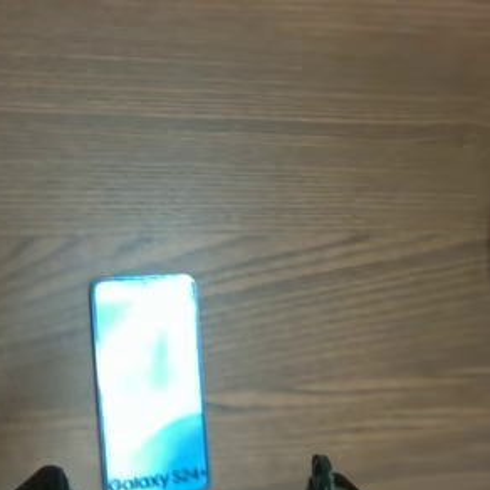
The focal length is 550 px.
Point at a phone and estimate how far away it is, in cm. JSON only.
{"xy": [145, 307], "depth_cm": 39.2}
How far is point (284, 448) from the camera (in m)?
0.42
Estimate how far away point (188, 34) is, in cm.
42.6
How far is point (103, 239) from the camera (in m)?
0.40
